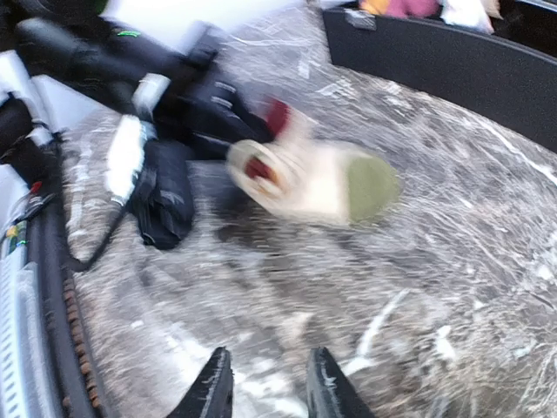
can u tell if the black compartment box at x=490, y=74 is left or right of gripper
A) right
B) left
A) right

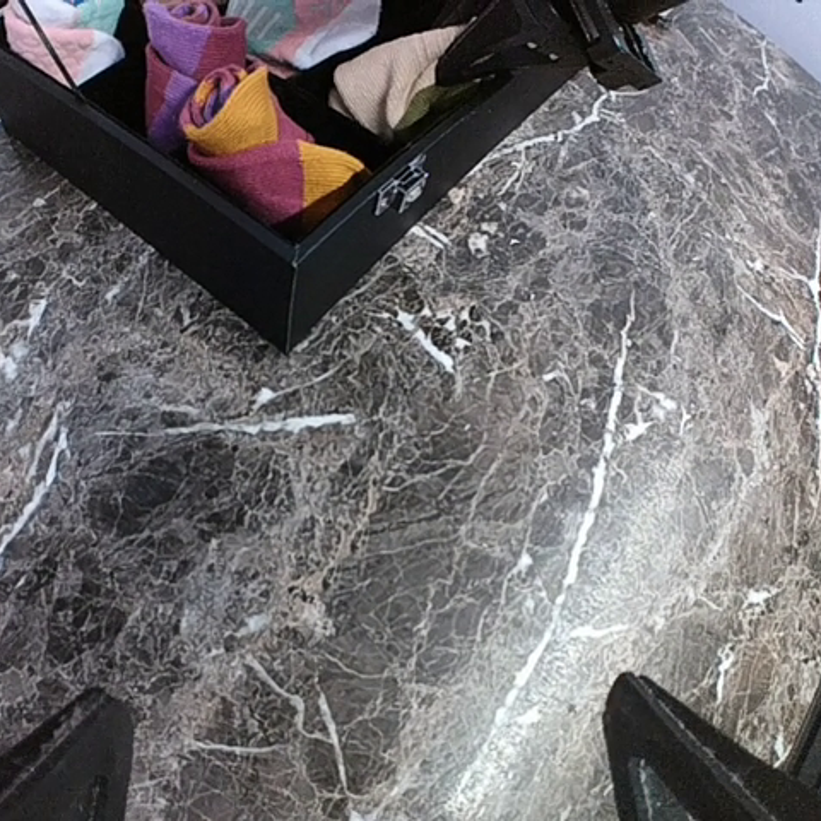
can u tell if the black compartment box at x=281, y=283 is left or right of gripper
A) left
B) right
A) left

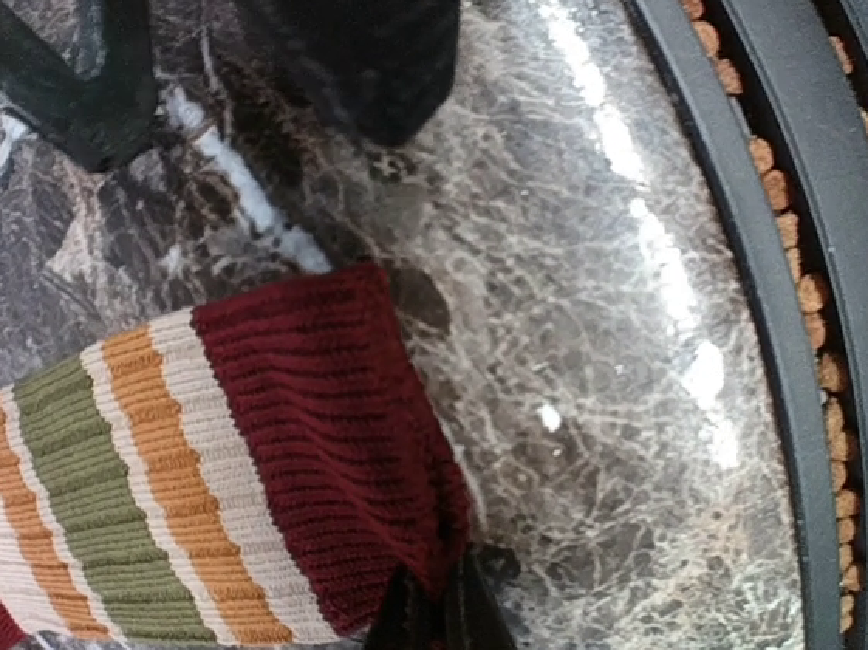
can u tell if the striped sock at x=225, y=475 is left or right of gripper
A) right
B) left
B) left

